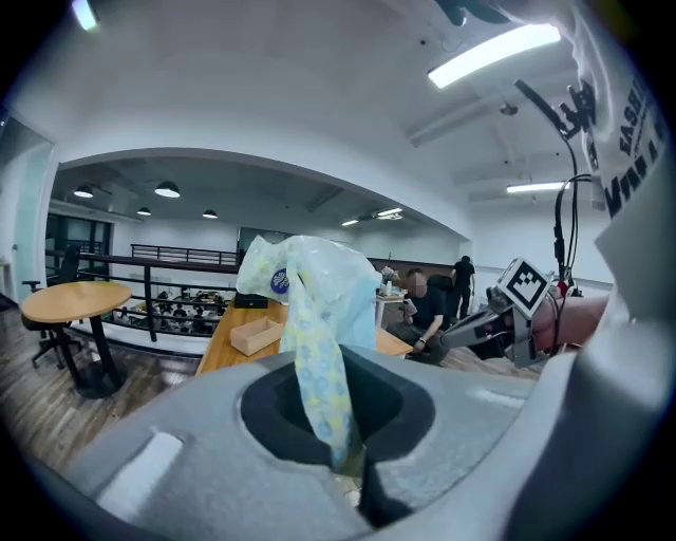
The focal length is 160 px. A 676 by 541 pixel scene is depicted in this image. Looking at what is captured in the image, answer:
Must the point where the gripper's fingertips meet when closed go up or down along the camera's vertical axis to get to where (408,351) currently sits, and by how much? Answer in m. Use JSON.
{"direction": "down", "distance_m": 0.403}

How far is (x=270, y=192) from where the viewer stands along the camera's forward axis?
5427 mm

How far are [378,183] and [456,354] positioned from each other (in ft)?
9.51

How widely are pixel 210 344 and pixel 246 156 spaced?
1.76 metres

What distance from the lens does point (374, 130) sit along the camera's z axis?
200.2 centimetres

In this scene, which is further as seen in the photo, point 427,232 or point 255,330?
point 427,232

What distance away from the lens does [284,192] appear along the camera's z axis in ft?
17.79

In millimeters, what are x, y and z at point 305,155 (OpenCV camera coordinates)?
(-351, -1304, 1595)

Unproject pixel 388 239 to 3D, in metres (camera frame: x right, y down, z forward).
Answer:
(2.163, -1.244, 6.423)

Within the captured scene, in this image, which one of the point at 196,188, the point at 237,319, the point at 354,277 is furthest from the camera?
the point at 196,188

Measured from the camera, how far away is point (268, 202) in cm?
611.2

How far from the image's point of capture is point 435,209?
2.76 metres

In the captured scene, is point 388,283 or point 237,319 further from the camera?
point 388,283

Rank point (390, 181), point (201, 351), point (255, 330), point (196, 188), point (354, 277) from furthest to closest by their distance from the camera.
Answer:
point (196, 188) → point (390, 181) → point (201, 351) → point (255, 330) → point (354, 277)

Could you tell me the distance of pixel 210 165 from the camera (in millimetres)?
3331

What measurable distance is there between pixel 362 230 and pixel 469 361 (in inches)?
265.45

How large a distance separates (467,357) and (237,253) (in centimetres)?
801.7

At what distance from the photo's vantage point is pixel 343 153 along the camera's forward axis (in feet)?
5.94

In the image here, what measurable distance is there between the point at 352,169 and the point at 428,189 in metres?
1.76

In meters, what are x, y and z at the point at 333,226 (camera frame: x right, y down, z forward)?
(-0.149, -2.026, 7.452)

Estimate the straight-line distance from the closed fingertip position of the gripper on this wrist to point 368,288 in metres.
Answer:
0.04

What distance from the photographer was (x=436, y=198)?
278.4 centimetres

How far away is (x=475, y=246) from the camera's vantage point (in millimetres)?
3669

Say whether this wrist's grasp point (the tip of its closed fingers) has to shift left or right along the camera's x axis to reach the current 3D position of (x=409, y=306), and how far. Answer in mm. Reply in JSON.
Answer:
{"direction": "right", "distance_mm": 652}

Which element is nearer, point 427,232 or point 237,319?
point 237,319

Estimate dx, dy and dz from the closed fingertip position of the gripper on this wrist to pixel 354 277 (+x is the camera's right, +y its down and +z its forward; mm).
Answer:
(6, -47, 12)

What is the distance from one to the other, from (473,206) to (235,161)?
18.857 feet
